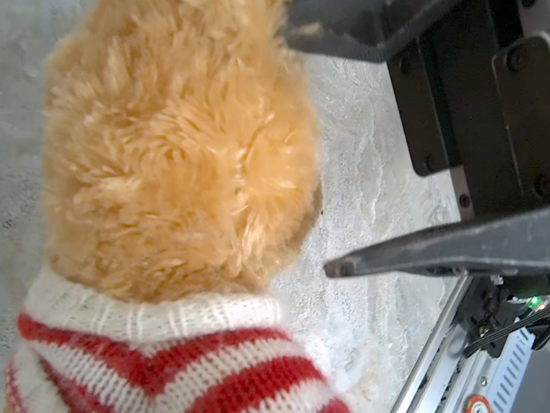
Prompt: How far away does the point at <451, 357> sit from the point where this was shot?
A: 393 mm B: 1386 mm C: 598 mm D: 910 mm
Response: A: 393 mm

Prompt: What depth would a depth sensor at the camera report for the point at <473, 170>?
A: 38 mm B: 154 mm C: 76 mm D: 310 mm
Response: B: 154 mm

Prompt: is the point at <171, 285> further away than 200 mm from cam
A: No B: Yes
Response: A: No

